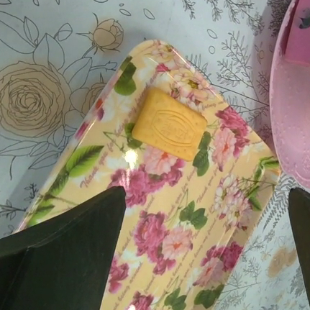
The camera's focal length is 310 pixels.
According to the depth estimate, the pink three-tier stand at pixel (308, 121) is 332 mm from the camera.
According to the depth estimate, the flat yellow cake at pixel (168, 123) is 211 mm from the camera.
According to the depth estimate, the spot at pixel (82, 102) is 187 mm from the camera.
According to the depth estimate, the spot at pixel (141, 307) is 256 mm from the camera.
